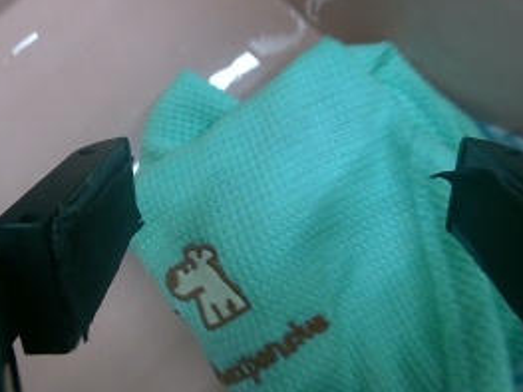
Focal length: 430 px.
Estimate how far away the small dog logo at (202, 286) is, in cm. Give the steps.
Physical span ≈ 2.2 cm
Edges: (183, 256), (226, 323)
Span in pixels = √((226 − 183)² + (323 − 256)²) = 80 px
Depth = focal length × physical span / span in pixels = 430 × 2.2 / 80 = 11.8 cm
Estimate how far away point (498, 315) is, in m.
0.110
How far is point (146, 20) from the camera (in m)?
0.184
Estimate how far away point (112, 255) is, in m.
0.090
